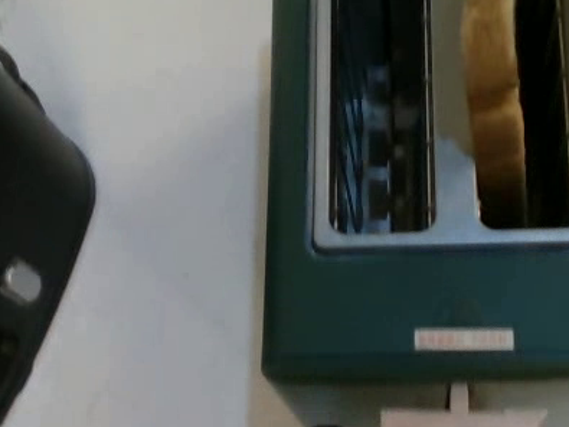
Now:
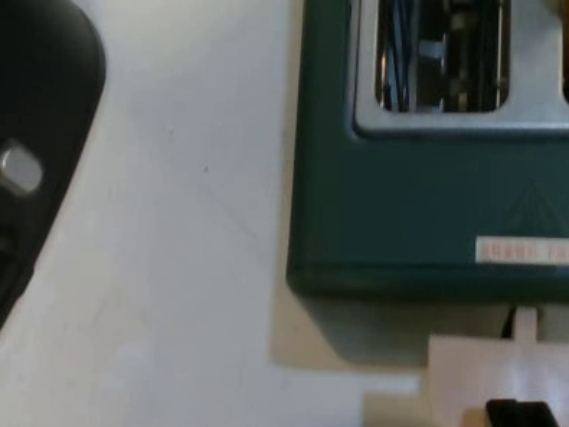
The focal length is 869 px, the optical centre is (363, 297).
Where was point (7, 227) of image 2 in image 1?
[11, 330]
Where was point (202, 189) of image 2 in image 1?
[183, 290]
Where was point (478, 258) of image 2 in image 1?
[417, 346]
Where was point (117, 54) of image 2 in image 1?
[105, 174]
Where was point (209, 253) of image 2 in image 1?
[191, 346]
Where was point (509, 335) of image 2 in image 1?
[448, 407]
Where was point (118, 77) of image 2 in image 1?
[106, 194]
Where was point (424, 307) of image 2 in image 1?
[377, 388]
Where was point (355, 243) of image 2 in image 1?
[318, 338]
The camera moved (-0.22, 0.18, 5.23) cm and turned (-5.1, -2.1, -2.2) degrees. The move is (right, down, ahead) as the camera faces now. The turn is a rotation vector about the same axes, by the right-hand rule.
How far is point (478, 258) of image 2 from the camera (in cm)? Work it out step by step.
Match in image 1: (417, 346)
Lens distortion: small
With the camera's turn undone = (417, 346) rotated by (5.1, 2.1, 2.2) degrees = (449, 271)
Parallax in x = 449 - 478 = -29 px
Pixels from centre = 449 - 363 = 86 px
Depth = (focal length * move right - pixels from centre * move ahead) / parallax = (869 * (-0.22) - 86 * 5.23) / (-29) = (-191.18 - 449.78) / (-29) = -640.96 / (-29) = 22.1 cm
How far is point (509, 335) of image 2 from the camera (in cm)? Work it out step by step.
Match in image 1: (448, 407)
Lens distortion: small
With the camera's turn undone = (448, 407) rotated by (5.1, 2.1, 2.2) degrees = (477, 333)
Parallax in x = 477 - 509 = -32 px
Pixels from centre = 477 - 363 = 114 px
Depth = (focal length * move right - pixels from centre * move ahead) / parallax = (869 * (-0.22) - 114 * 5.23) / (-32) = (-191.18 - 596.22) / (-32) = -787.4 / (-32) = 24.6 cm
